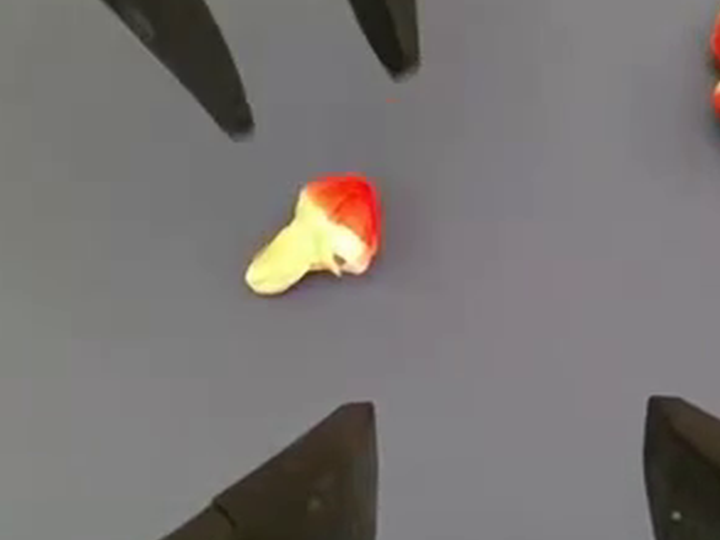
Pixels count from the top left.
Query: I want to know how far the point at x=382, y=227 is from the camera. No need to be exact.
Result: 22cm
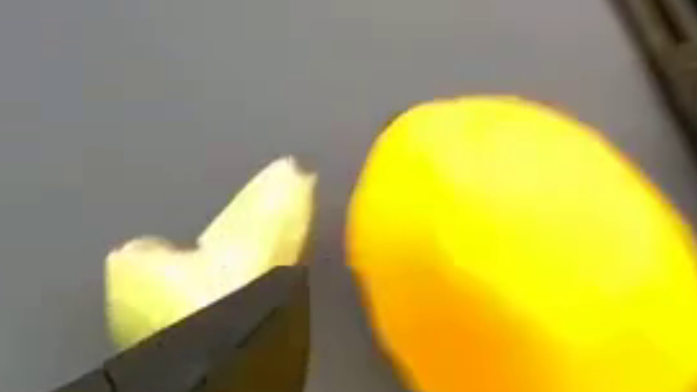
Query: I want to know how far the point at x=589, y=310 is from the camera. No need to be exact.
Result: 11cm
